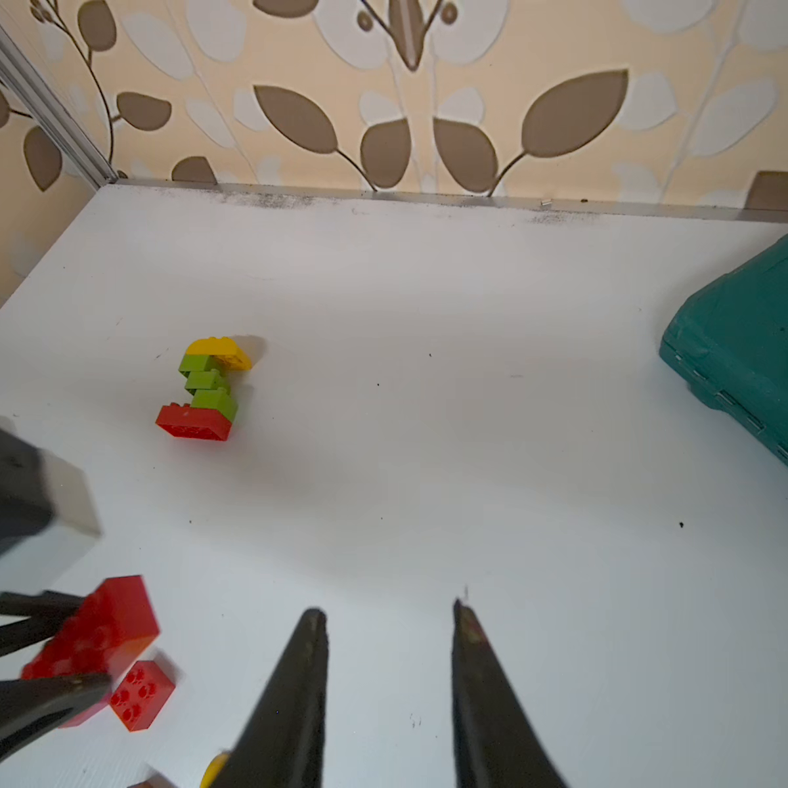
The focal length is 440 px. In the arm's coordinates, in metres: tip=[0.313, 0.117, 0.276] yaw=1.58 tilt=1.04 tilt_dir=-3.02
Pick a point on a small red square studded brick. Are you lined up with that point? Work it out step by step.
Small red square studded brick: at (143, 692)
Going straight down, the gripper lands at: (459, 675)
Offset right in the picture ≈ -0.242 m
Offset up in the picture ≈ -0.011 m
Picture right, in the arm's axes = (cos(yaw), sin(yaw)) = (cos(1.58), sin(1.58)) = (-0.009, 1.000)
Picture up, in the arm's axes = (-sin(yaw), cos(yaw)) = (-1.000, -0.009)
Move = offset right * picture right + offset up * picture up = -0.242 * (-0.009, 1.000) + (-0.011) * (-1.000, -0.009) = (0.013, -0.242) m
Goal = tip + move = (0.313, 0.117) + (0.013, -0.242) = (0.326, -0.125) m
Length of the move = sqrt(0.013^2 + (-0.242)^2) = 0.242 m
Lined up (within 0.02 m)? 0.242 >= 0.02, so no
